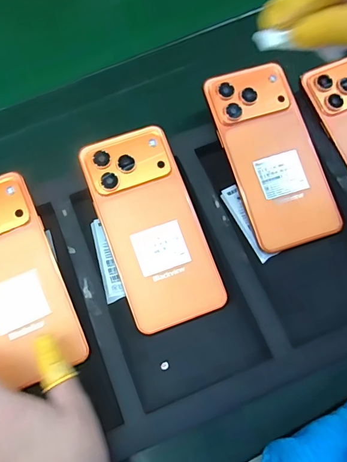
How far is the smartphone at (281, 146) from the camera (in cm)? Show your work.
Opposite edges: (240, 71), (304, 243)
True span across the view ≈ 16.0 cm
Span in the image = sqrt((304 - 240)^2 + (243 - 71)^2) = 184 px
Focal length ≈ 390 px
Depth = focal length * true span / span in the image = 390 * 16.0 / 184 = 33.9 cm
